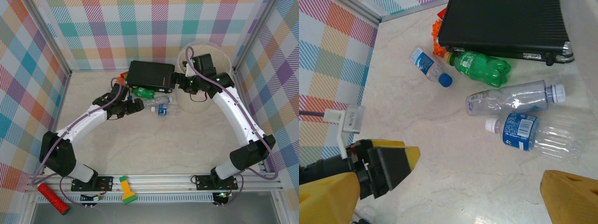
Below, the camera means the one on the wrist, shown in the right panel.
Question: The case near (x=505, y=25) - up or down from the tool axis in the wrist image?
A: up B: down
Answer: A

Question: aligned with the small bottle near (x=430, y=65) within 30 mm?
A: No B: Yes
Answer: A

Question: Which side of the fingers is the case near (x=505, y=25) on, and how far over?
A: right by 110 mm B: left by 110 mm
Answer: A

